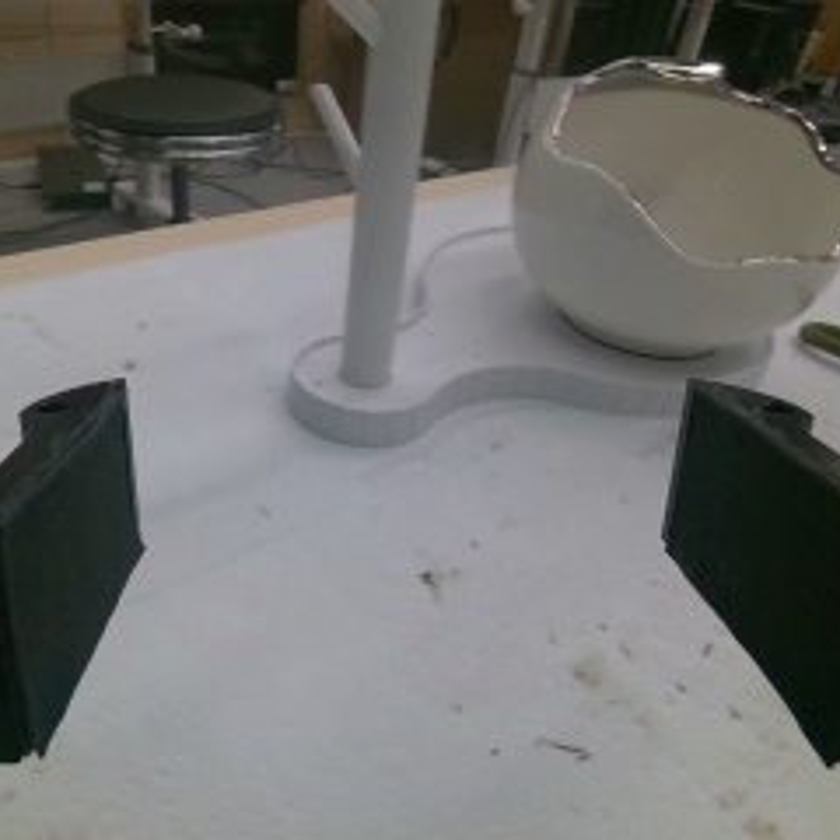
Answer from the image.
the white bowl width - 12.3 cm
